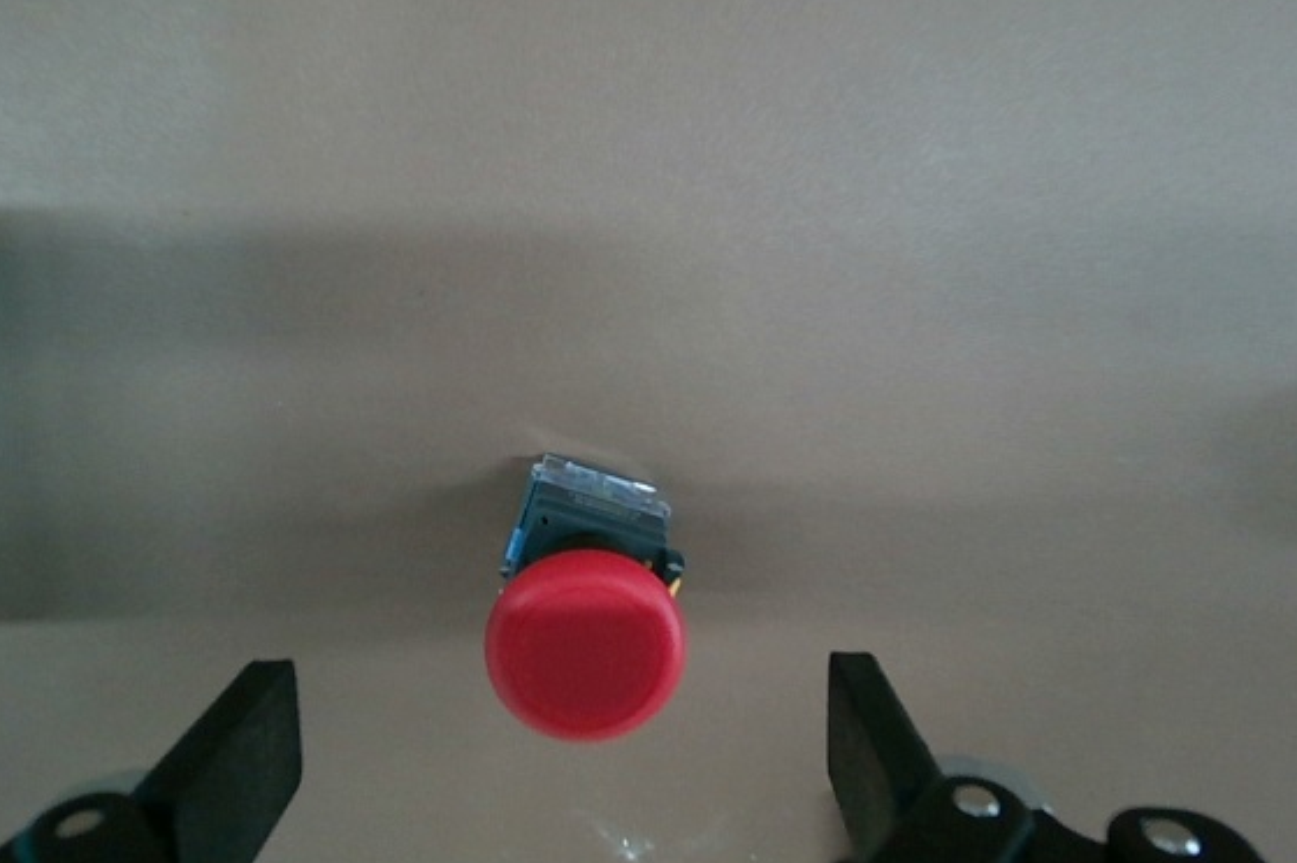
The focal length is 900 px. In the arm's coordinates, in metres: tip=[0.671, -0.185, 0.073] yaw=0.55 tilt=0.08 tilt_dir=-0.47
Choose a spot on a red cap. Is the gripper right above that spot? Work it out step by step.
Red cap: pixel (583, 639)
Spot straight below the gripper: (568, 654)
Gap right in the image ~ 0.003 m
Gap up in the image ~ 0.003 m
Image right, in the arm's axes = (cos(yaw), sin(yaw)) = (cos(0.55), sin(0.55)) = (0.853, 0.523)
Image up, in the arm's axes = (-sin(yaw), cos(yaw)) = (-0.523, 0.853)
Move = gap right * image right + gap up * image up = 0.003 * (0.853, 0.523) + 0.003 * (-0.523, 0.853) = (0.001, 0.004) m
Target = tip + move = (0.671, -0.185) + (0.001, 0.004) = (0.672, -0.181) m
Distance to move = sqrt(0.001**2 + 0.004**2) = 0.004 m
Lined up (within 0.02 m)? 0.004 < 0.02, so yes
